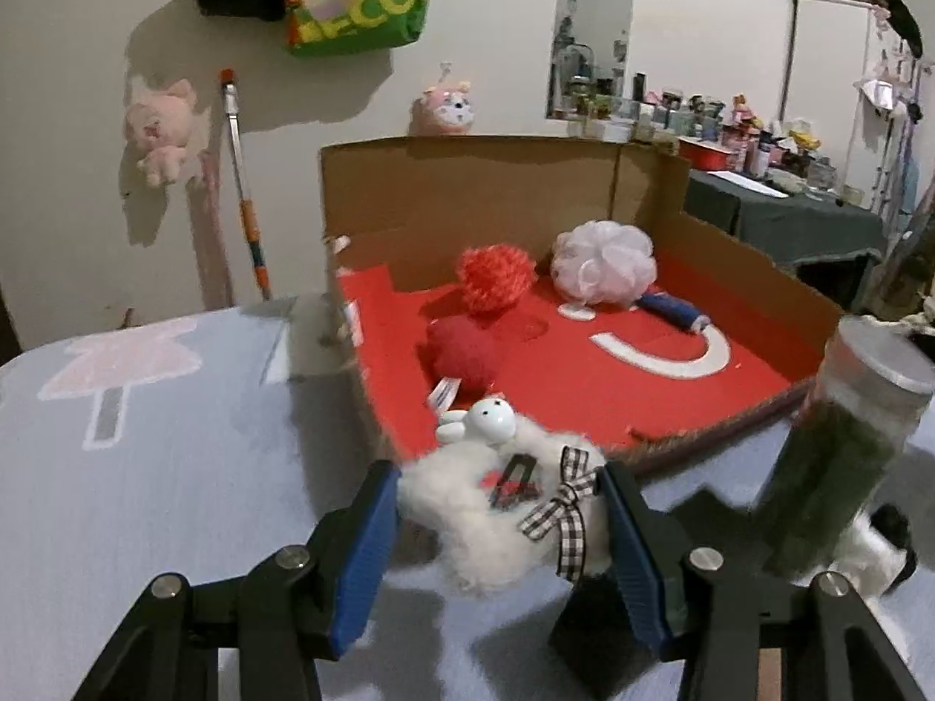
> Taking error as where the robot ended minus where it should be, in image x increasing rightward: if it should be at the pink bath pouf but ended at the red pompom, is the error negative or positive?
negative
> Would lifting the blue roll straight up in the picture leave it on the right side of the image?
yes
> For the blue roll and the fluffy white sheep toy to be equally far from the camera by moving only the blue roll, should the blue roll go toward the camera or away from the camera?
toward the camera
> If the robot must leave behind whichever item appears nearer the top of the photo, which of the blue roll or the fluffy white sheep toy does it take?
the fluffy white sheep toy
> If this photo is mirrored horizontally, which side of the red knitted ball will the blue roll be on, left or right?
left
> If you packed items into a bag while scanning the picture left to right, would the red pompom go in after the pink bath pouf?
no
